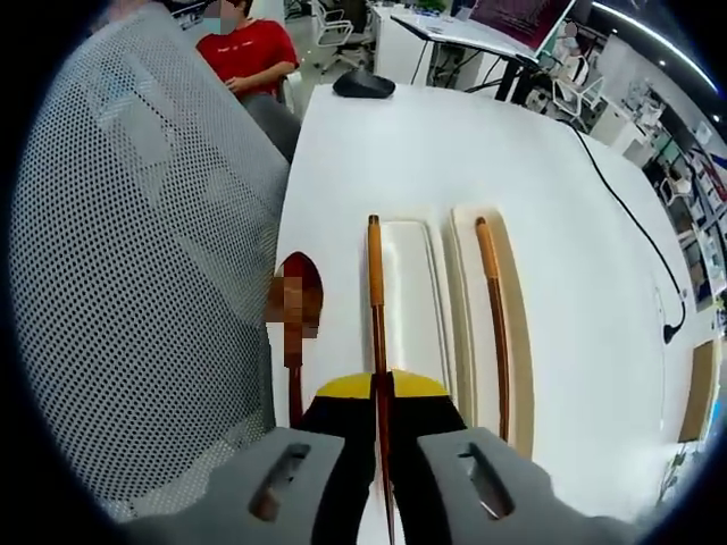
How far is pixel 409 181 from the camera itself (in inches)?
9.35

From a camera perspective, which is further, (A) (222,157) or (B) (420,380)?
(A) (222,157)

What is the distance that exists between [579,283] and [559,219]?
0.283 feet

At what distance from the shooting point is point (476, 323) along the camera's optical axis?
177 millimetres

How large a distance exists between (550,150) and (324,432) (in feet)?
1.591

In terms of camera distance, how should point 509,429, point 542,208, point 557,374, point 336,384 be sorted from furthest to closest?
point 542,208
point 557,374
point 509,429
point 336,384

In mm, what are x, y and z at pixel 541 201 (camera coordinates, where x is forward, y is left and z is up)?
(245, -210, 82)

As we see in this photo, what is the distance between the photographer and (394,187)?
0.761 feet

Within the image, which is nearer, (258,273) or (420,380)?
(420,380)

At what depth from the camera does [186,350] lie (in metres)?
0.109

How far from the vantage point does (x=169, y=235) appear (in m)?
0.107

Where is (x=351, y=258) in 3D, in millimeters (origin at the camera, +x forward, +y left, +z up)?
(197, 20, 7)

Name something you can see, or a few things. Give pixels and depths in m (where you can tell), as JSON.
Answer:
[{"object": "cream cutlery case", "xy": [445, 298], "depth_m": 0.186}, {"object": "dark wooden spoon", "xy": [293, 387], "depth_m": 0.147}, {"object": "computer mouse", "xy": [364, 82], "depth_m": 0.297}, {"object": "brown chopstick", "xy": [373, 290]}]

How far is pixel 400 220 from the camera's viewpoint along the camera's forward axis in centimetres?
21.5

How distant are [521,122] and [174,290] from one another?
550mm

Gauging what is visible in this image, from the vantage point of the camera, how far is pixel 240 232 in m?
0.173

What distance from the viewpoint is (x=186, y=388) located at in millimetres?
100

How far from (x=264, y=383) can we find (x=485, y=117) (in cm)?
47.4
